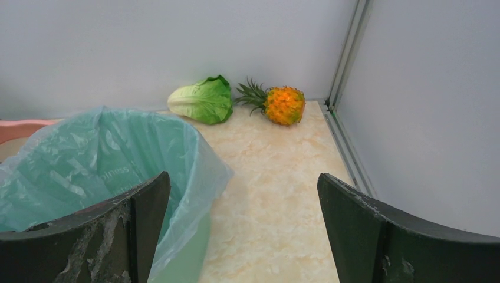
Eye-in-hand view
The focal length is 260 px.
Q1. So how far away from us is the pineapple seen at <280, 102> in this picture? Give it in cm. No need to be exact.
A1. 65 cm, roughly.

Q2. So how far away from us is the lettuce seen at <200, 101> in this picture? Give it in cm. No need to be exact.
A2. 67 cm, roughly.

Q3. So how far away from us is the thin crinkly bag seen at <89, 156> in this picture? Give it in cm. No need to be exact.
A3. 37 cm, roughly.

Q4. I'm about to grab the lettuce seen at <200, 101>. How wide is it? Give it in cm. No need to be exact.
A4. Around 11 cm across.

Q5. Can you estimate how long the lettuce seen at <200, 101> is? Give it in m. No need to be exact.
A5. Somewhere around 0.17 m.

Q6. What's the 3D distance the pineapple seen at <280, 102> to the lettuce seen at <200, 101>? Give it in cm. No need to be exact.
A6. Estimated: 21 cm.

